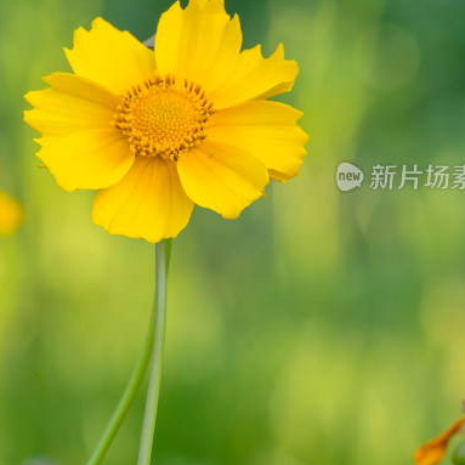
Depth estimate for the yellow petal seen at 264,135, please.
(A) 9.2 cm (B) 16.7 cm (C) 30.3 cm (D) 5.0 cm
C
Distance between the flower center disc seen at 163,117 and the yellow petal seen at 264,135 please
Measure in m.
0.019 m
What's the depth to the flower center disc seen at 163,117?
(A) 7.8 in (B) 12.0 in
B
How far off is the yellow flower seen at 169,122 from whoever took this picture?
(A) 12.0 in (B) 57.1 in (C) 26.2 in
A
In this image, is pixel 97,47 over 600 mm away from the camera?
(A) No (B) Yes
A
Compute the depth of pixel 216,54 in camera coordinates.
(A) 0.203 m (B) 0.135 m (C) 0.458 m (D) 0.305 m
D
